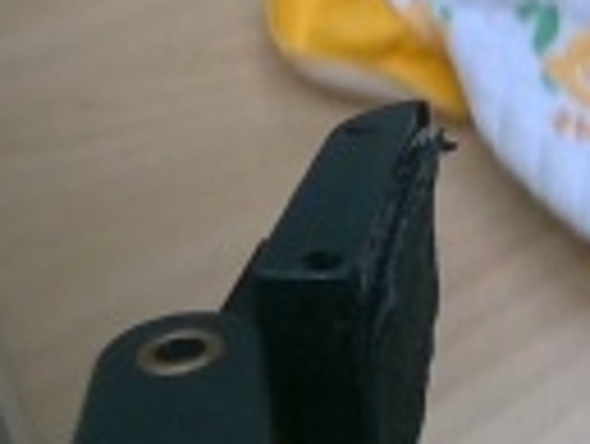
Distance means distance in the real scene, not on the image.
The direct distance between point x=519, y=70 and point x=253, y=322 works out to 18.6cm.
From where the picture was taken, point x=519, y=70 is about 24.5cm away.
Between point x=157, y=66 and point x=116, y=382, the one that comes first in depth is point x=116, y=382.
